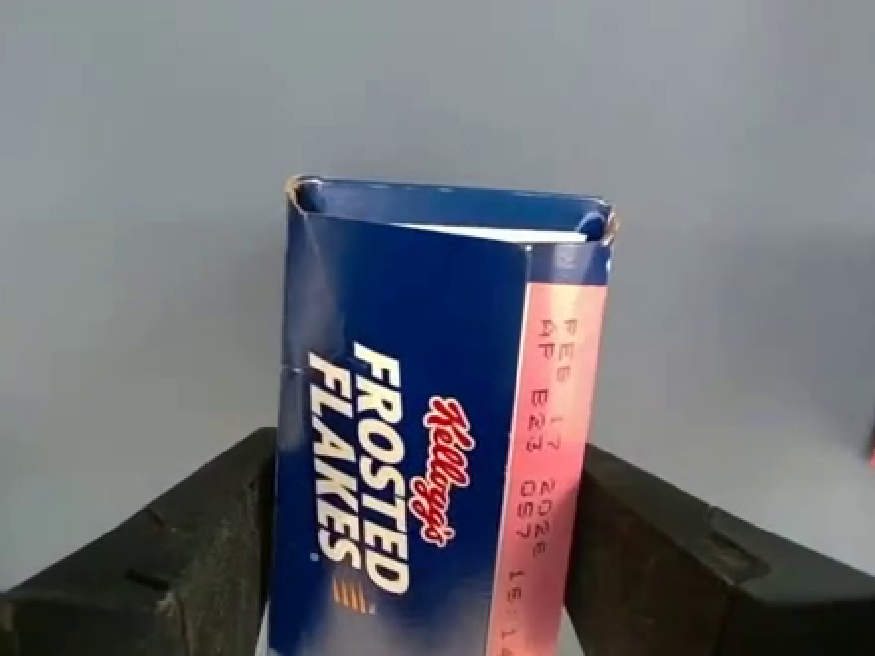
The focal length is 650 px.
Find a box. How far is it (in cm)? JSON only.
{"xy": [441, 328], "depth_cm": 7.6}
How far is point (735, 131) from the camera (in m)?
0.189
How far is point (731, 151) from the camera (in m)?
0.190
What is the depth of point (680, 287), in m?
0.197
